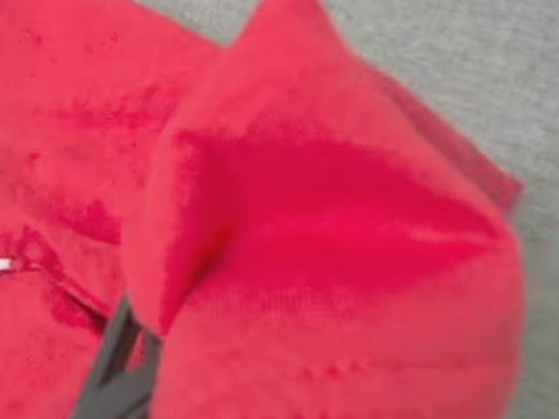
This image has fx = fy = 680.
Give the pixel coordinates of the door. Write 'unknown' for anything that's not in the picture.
unknown
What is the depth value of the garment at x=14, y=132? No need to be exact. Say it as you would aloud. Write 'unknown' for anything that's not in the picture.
eight inches
